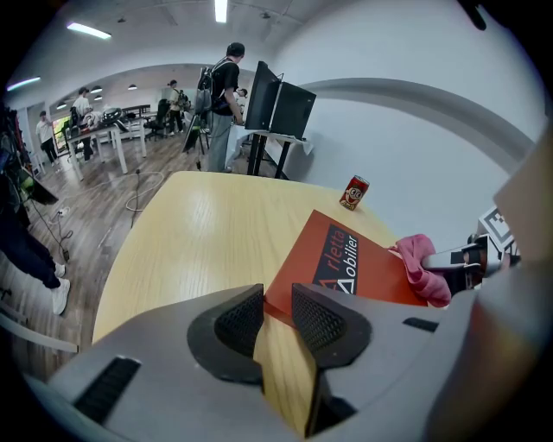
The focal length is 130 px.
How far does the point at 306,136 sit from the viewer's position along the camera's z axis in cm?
159.4

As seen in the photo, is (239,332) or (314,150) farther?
(314,150)

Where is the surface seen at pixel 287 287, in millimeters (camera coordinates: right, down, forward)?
(9, 63, 111)

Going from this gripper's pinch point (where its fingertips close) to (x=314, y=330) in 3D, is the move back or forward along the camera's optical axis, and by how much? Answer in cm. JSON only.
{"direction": "back", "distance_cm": 3.7}

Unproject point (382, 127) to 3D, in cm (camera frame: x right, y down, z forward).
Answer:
(80.1, -70.5, 69.9)

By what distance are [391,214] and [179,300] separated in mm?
1085

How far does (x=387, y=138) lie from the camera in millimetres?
684

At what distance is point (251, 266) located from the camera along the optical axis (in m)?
0.155

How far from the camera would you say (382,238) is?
0.915ft

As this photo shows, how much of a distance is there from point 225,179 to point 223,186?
4.0 centimetres

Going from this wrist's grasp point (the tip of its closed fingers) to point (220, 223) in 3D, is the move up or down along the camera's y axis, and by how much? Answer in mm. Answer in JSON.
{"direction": "up", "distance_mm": 48}

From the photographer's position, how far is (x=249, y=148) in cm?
322.2

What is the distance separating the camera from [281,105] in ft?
3.148

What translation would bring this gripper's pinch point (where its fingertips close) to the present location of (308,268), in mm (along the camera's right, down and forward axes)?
(25, -1, 20)

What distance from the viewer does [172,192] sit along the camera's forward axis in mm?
218

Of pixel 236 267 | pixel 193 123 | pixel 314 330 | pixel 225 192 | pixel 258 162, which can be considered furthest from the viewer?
pixel 258 162

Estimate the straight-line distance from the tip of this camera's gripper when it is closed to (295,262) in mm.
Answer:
26

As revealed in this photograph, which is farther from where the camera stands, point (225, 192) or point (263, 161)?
point (263, 161)

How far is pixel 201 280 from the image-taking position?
0.410 ft

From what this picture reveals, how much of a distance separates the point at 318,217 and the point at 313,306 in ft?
0.487

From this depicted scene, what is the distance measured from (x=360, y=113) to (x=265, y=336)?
1.492 metres

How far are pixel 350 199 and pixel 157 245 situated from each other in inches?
16.39

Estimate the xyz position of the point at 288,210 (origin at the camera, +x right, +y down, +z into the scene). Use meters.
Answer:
(0.023, -0.019, 0.265)

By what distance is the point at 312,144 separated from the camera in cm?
135.7

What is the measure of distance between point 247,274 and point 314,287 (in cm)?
8.2

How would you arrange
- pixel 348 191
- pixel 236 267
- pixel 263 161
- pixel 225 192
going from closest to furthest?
1. pixel 236 267
2. pixel 225 192
3. pixel 348 191
4. pixel 263 161

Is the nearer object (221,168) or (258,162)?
(221,168)
